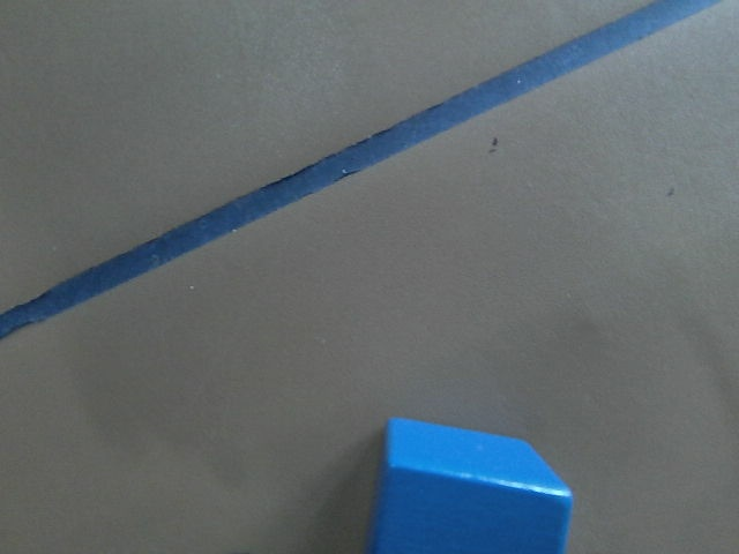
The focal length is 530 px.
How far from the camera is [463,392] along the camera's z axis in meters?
0.199

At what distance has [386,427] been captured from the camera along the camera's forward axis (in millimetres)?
192

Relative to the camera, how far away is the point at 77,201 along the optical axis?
8.10 inches

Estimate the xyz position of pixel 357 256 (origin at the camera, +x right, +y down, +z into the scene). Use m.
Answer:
(-0.005, -0.007, 0.202)

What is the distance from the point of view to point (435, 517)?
14.7 cm

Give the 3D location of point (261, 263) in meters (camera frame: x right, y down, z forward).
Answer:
(-0.041, -0.004, 0.203)

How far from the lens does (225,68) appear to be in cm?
20.6

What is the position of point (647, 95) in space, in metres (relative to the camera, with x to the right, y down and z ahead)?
(0.105, -0.068, 0.201)

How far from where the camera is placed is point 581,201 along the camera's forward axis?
0.200 m

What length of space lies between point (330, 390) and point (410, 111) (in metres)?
0.110

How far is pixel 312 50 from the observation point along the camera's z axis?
20.5 cm

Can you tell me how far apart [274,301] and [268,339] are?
0.015m

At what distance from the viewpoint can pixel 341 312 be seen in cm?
20.1

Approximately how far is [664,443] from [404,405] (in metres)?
0.097

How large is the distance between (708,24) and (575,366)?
0.139 metres

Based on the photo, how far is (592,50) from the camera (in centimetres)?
20.2

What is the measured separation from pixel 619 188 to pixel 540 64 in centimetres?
5.6

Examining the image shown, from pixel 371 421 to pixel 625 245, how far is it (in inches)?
4.56
